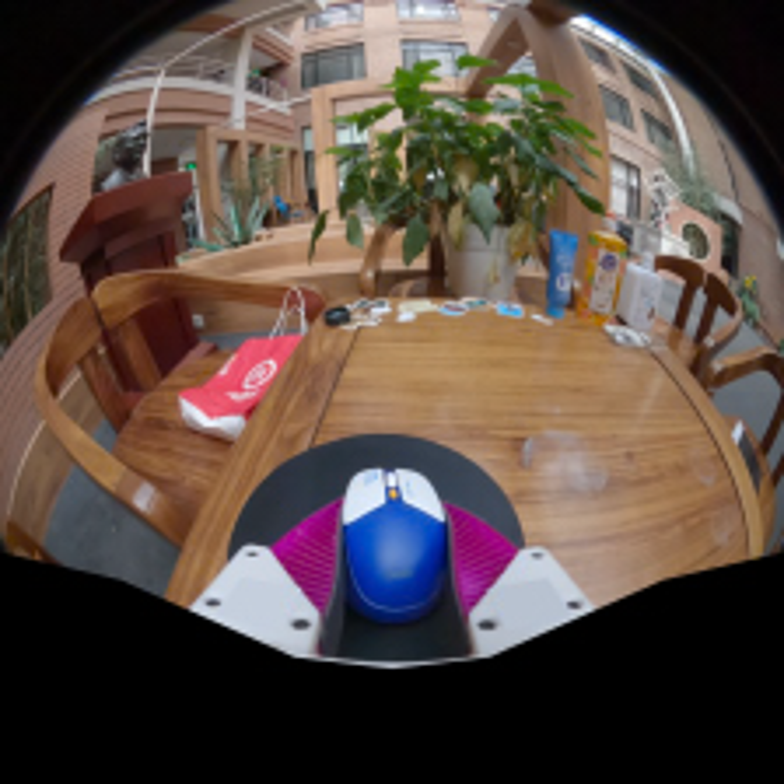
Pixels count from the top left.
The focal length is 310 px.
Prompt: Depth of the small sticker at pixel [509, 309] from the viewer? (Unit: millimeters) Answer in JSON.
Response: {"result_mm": 510}

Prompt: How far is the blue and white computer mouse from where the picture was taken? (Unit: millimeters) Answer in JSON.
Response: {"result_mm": 117}

